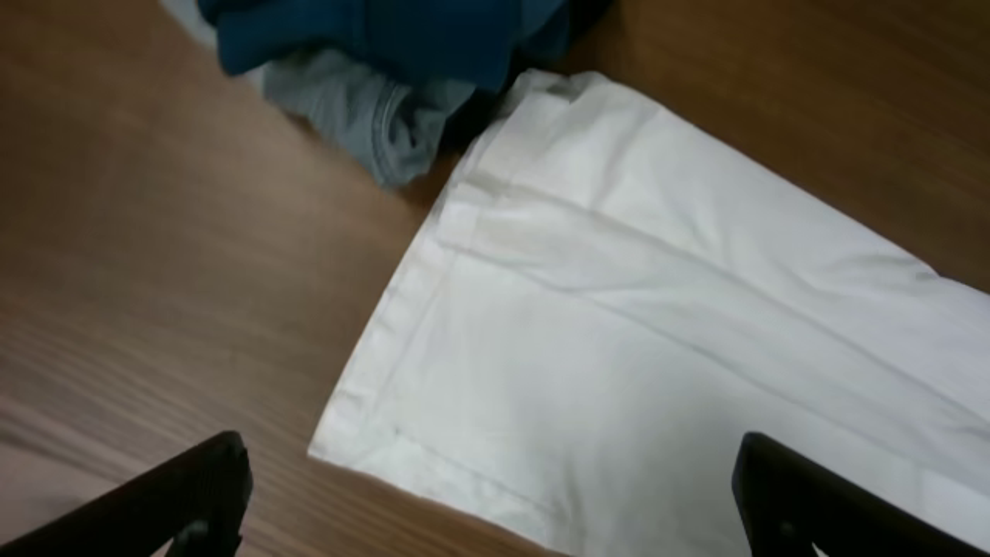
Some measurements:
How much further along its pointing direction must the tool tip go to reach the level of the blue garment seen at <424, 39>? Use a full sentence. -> The remaining forward travel before the fingers are even with the blue garment seen at <424, 39> is 17.7 cm.
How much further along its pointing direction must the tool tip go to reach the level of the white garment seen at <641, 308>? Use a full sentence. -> The remaining forward travel before the fingers are even with the white garment seen at <641, 308> is 23.6 cm.
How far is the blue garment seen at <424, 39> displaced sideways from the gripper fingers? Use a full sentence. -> Taken left-right from the claw, the blue garment seen at <424, 39> is located 3.1 cm to the left.
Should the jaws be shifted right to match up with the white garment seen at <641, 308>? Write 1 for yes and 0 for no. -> 1
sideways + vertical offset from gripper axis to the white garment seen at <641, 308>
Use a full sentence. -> In the gripper's frame, pointing the fingers straight at the white garment seen at <641, 308> calls for a shift of 10.2 cm to the right and 10.0 cm down.
